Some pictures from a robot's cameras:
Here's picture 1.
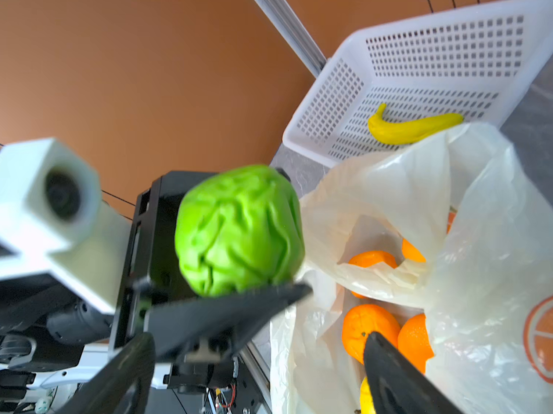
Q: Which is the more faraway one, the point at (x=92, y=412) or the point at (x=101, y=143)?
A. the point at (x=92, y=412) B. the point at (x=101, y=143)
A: B. the point at (x=101, y=143)
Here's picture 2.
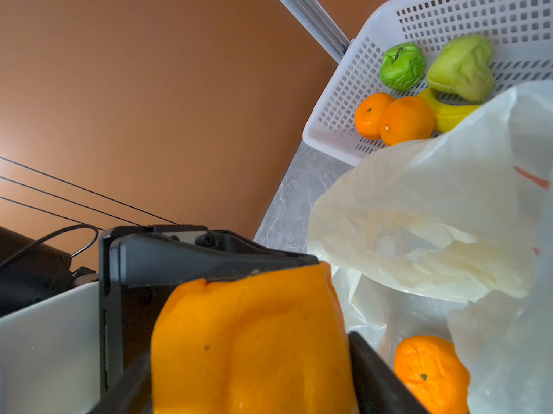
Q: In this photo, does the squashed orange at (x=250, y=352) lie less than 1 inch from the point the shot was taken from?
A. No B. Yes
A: A. No
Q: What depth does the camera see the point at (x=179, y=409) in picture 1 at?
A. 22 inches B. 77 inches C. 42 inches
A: A. 22 inches
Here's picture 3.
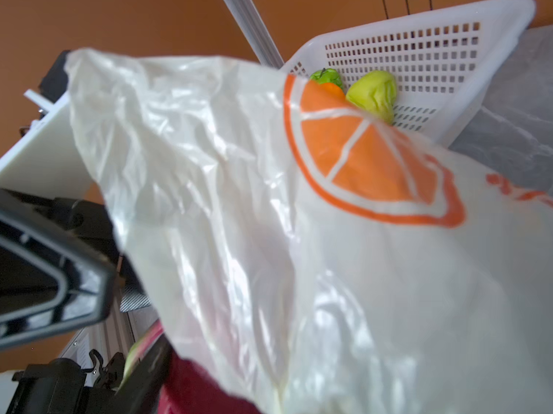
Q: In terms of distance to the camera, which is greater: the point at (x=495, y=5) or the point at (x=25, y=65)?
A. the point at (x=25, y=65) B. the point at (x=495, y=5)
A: A. the point at (x=25, y=65)
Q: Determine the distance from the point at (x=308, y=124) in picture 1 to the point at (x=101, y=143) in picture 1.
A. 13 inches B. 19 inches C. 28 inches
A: B. 19 inches
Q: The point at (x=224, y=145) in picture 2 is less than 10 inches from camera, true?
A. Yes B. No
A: B. No
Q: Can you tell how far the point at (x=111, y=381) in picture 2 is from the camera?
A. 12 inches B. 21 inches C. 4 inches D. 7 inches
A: C. 4 inches
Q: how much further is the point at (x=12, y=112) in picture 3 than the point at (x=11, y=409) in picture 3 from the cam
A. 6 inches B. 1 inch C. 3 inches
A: A. 6 inches
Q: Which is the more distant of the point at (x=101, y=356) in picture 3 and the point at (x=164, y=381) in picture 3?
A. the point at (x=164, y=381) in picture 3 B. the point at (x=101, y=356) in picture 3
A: B. the point at (x=101, y=356) in picture 3
